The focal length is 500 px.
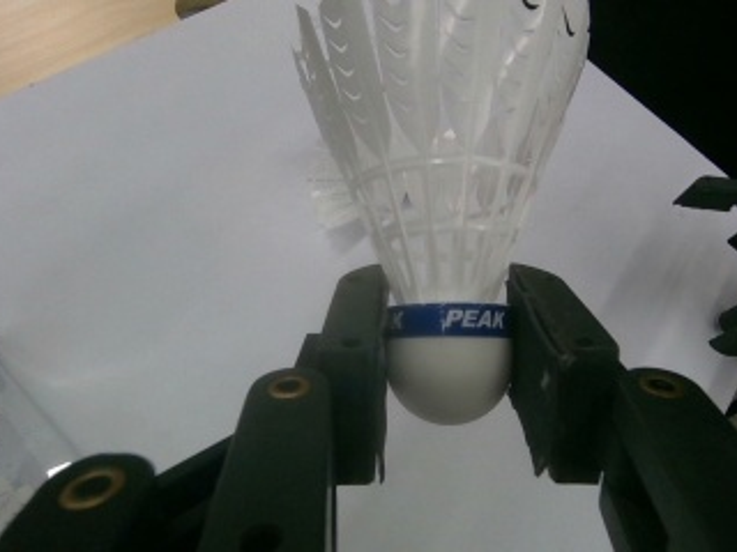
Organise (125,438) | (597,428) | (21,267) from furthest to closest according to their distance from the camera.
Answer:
(21,267) → (125,438) → (597,428)

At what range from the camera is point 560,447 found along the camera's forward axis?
77 millimetres

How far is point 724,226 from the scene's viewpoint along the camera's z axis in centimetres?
42.3

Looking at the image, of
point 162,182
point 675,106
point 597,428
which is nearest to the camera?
point 597,428

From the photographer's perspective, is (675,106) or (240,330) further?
(675,106)

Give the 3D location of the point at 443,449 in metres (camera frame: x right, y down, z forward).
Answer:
(0.046, 0.106, 0.302)

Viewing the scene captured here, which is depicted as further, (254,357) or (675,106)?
(675,106)

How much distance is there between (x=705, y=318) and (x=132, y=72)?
470 mm

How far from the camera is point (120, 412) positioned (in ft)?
0.906

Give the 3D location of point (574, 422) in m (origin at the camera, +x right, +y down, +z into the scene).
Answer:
(0.032, 0.022, 0.075)

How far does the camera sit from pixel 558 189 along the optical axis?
0.401 meters

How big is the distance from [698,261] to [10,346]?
0.488 meters

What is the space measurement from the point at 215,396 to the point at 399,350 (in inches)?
8.89

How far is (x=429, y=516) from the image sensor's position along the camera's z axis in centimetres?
28.6

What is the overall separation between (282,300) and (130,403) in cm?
10.1

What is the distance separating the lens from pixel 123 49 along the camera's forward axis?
0.365 metres

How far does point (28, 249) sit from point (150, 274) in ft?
0.222

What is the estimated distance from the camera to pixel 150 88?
1.173ft

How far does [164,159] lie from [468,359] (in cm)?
30.8

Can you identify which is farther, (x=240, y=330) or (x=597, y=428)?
(x=240, y=330)

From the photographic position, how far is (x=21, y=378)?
0.896 feet

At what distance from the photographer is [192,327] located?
11.84 inches

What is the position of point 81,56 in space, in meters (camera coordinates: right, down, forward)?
(-0.211, -0.162, 0.380)
